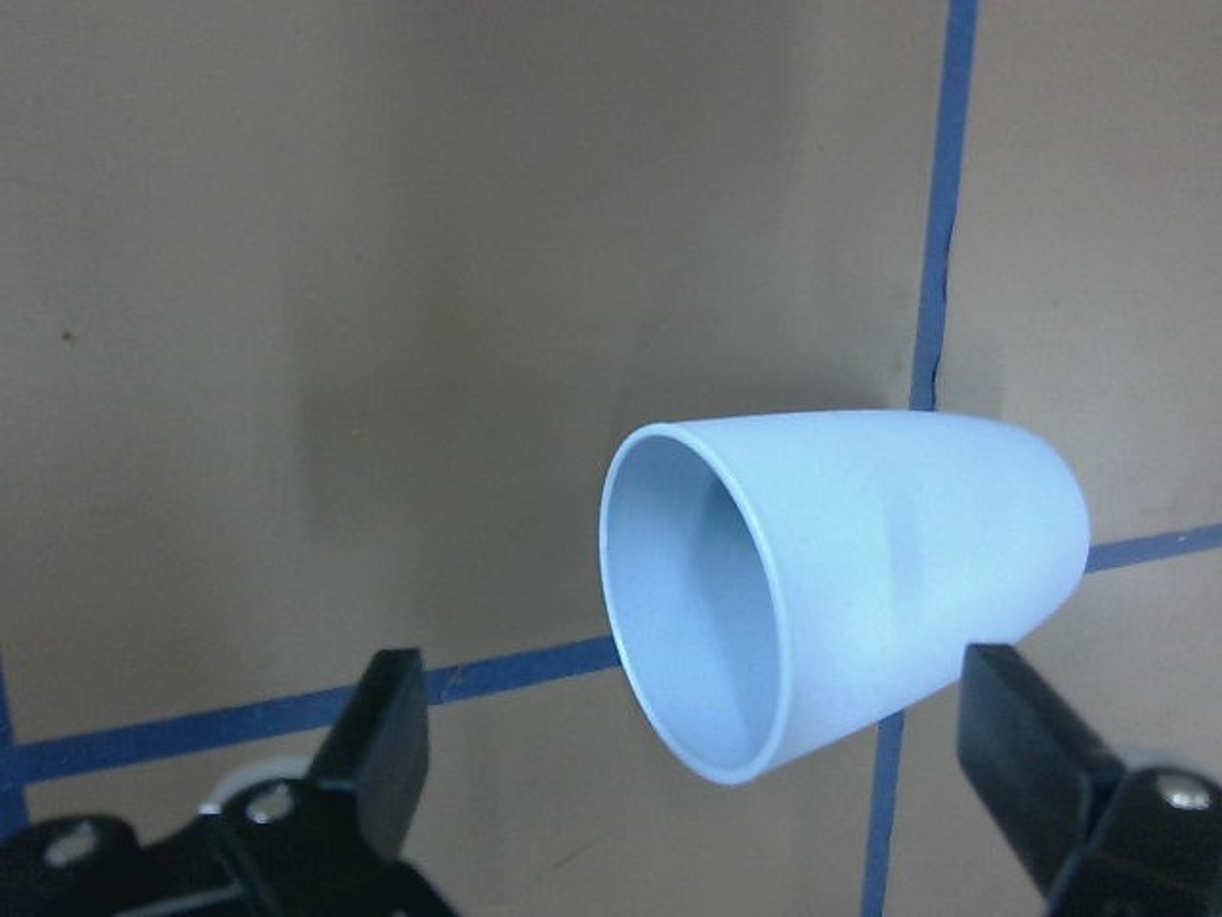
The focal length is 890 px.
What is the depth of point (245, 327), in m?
0.193
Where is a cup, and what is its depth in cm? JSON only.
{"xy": [808, 564], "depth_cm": 16.7}
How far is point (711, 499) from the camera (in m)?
0.227
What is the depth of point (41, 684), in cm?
19.5
